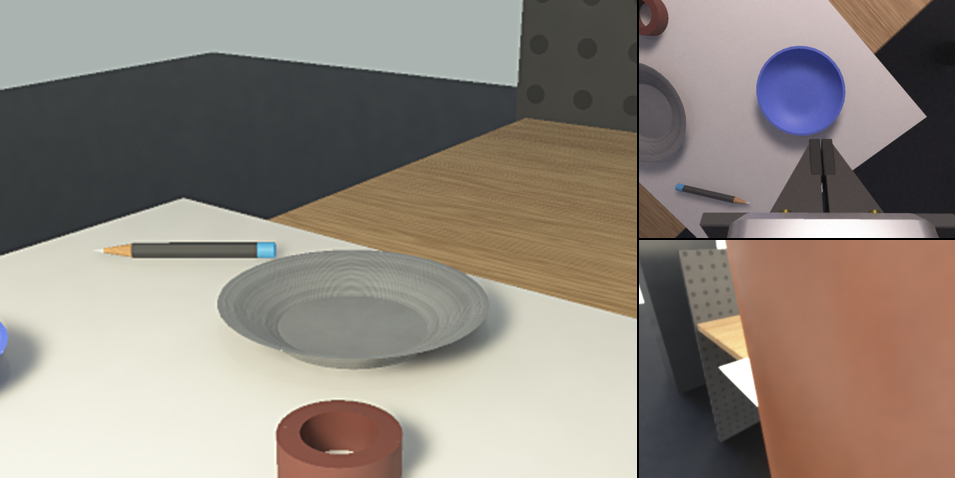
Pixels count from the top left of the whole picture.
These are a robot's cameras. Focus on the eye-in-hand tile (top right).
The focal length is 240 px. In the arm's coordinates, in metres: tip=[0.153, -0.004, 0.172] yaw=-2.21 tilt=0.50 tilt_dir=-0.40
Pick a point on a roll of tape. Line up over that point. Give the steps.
Roll of tape: at (656, 20)
Going straight down, the gripper lands at: (828, 96)
Gap right in the image ≈ -0.213 m
Gap up in the image ≈ 0.095 m
Image right, in the arm's axes = (cos(yaw), sin(yaw)) = (cos(-2.21), sin(-2.21)) = (-0.597, -0.803)
Image up, in the arm's axes = (-sin(yaw), cos(yaw)) = (0.803, -0.597)
Move = gap right * image right + gap up * image up = -0.213 * (-0.597, -0.803) + 0.095 * (0.803, -0.597) = (0.203, 0.114) m
Goal = tip + move = (0.153, -0.004) + (0.203, 0.114) = (0.356, 0.110) m
Length of the move = sqrt(0.203^2 + 0.114^2) = 0.233 m
Lined up to begin with (within 0.02 m)? 0.233 >= 0.02, so no
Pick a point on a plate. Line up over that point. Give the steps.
Plate: at (658, 116)
Going straight down, the gripper lands at: (828, 96)
Gap right in the image ≈ -0.244 m
Gap up in the image ≈ -0.033 m
Image right, in the arm's axes = (cos(yaw), sin(yaw)) = (cos(-2.21), sin(-2.21)) = (-0.597, -0.803)
Image up, in the arm's axes = (-sin(yaw), cos(yaw)) = (0.803, -0.597)
Move = gap right * image right + gap up * image up = -0.244 * (-0.597, -0.803) + (-0.033) * (0.803, -0.597) = (0.119, 0.216) m
Goal = tip + move = (0.153, -0.004) + (0.119, 0.216) = (0.272, 0.212) m
Length of the move = sqrt(0.119^2 + 0.216^2) = 0.247 m
Lined up to begin with (within 0.02 m)? 0.247 >= 0.02, so no
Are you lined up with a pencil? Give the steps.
Pencil: at (709, 194)
Going straight down, the gripper lands at: (828, 96)
Gap right in the image ≈ -0.176 m
Gap up in the image ≈ -0.152 m
Image right, in the arm's axes = (cos(yaw), sin(yaw)) = (cos(-2.21), sin(-2.21)) = (-0.597, -0.803)
Image up, in the arm's axes = (-sin(yaw), cos(yaw)) = (0.803, -0.597)
Move = gap right * image right + gap up * image up = -0.176 * (-0.597, -0.803) + (-0.152) * (0.803, -0.597) = (-0.017, 0.232) m
Goal = tip + move = (0.153, -0.004) + (-0.017, 0.232) = (0.136, 0.228) m
Length of the move = sqrt((-0.017)^2 + 0.232^2) = 0.233 m
Lined up (within 0.02 m)? 0.233 >= 0.02, so no
